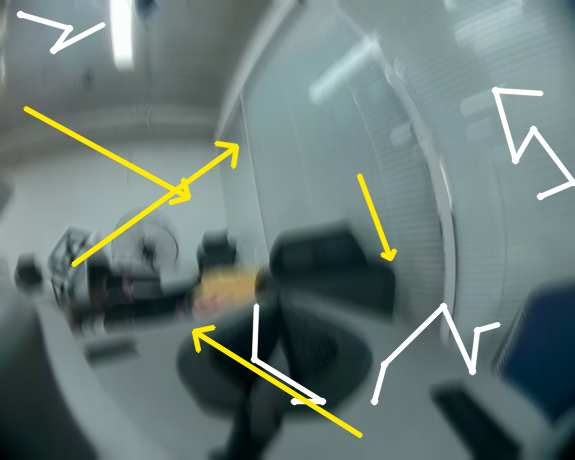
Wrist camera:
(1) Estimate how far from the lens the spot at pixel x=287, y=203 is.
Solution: 99.0 cm
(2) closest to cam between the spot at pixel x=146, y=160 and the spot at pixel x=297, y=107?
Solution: The spot at pixel x=297, y=107
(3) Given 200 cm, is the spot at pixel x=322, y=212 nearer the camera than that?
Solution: Yep
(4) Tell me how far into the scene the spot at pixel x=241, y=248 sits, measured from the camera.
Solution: 183.2 cm
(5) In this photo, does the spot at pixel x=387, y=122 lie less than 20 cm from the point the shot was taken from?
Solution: Nope
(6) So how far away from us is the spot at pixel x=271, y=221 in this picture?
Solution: 118.5 cm
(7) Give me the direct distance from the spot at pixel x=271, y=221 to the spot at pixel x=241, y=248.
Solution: 81.6 cm
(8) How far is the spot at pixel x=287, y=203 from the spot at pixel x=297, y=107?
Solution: 57.4 cm
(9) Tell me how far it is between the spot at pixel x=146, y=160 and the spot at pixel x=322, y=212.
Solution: 265.4 cm
